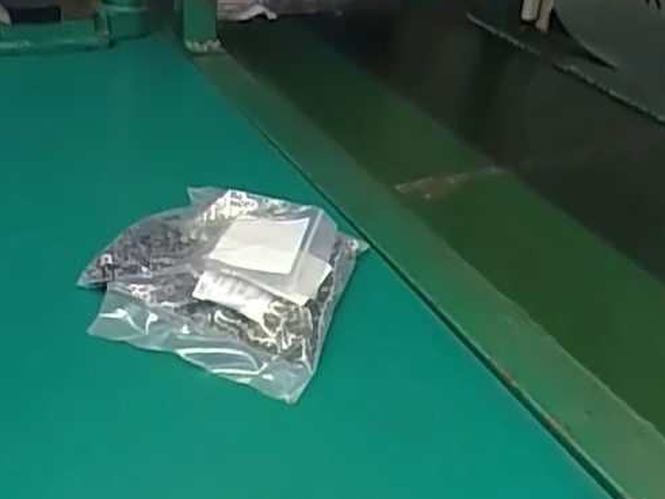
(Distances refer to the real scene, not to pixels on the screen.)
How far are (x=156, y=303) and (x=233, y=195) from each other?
0.322 feet

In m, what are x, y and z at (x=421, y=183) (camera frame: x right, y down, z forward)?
(0.076, -0.056, 0.672)

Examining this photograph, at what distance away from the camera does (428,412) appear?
18.34 inches

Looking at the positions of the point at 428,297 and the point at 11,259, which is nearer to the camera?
the point at 428,297

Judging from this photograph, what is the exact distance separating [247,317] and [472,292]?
0.154 m

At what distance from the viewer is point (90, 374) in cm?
46.5

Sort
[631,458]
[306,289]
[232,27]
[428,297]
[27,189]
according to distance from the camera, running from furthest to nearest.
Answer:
[232,27] > [27,189] > [428,297] > [306,289] > [631,458]

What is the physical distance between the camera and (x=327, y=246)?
0.507 metres

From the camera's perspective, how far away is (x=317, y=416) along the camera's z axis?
0.458 m

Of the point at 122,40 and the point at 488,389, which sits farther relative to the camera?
the point at 122,40

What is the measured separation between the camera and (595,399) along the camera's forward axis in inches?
17.50

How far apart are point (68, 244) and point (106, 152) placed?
15.8 centimetres

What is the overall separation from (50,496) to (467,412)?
0.269 metres

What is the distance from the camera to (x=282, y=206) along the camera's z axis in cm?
53.2

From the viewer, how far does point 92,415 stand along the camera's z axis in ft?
1.547

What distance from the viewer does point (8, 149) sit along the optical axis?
88.5cm

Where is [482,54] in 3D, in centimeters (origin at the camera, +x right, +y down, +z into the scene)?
(20.1, -26.0, 106.1)

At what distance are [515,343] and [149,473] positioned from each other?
0.239 metres

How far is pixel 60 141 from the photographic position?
853mm

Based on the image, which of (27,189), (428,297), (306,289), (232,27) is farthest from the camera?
(232,27)

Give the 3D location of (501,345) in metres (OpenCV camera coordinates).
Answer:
(0.105, 0.059, 0.488)

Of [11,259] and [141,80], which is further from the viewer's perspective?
[11,259]

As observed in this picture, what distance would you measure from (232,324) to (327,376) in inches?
2.53
